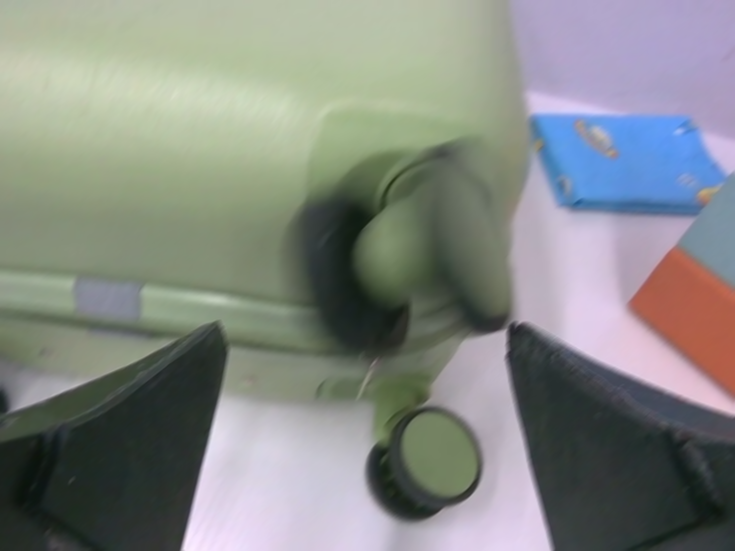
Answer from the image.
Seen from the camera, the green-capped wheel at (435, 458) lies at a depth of 26.3 centimeters.
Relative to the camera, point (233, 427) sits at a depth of 32.6 centimeters.
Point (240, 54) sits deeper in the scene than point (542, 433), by 6.2 centimeters.
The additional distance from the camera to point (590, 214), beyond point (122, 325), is 24.0 centimeters.
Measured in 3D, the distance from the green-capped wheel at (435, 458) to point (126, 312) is 17.1 centimeters.
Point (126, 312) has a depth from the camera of 22.7 centimeters.
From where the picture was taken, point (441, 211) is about 15.6 centimeters away.
